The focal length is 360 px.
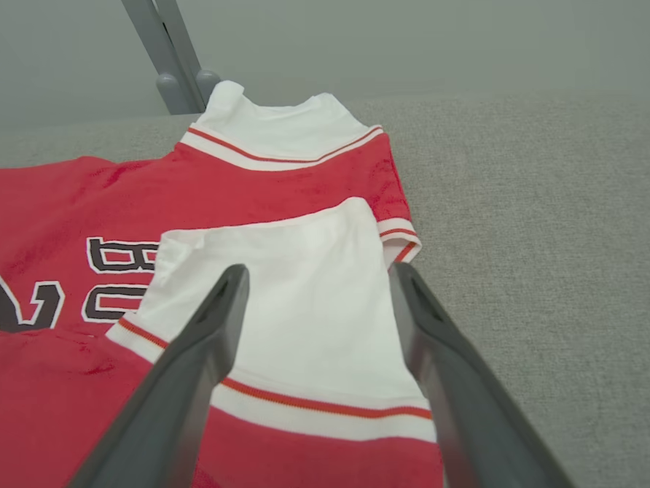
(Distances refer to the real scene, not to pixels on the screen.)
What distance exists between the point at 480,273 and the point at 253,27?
494 mm

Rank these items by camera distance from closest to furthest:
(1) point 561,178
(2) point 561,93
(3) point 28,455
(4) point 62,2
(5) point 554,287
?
(3) point 28,455, (5) point 554,287, (1) point 561,178, (2) point 561,93, (4) point 62,2

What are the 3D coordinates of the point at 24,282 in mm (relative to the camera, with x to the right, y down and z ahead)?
(-190, 25, 213)

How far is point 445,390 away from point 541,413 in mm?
137

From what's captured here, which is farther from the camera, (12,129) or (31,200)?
(12,129)

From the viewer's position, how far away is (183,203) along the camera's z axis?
0.240m

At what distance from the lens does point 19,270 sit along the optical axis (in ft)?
0.710

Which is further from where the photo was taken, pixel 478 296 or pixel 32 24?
pixel 32 24

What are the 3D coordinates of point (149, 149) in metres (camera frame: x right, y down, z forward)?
(-0.145, -0.078, 0.290)

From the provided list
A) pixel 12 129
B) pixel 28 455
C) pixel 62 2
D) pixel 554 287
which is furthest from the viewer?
pixel 12 129

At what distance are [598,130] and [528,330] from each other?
19.2 cm

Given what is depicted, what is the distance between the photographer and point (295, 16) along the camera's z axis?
508 millimetres

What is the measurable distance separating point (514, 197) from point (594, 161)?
76mm

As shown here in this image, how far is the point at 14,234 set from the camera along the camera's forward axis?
23.8 cm

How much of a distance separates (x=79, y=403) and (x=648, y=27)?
0.811m

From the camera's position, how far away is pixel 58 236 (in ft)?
0.745

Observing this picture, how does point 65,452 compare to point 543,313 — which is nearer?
point 65,452

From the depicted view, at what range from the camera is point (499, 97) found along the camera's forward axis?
31.6cm

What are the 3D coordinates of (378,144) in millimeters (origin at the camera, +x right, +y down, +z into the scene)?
(34, -63, 230)

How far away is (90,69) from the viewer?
22.12 inches

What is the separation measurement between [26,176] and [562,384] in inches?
15.50

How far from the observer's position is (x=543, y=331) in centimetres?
19.3

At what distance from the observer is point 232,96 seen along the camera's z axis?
28.5 centimetres
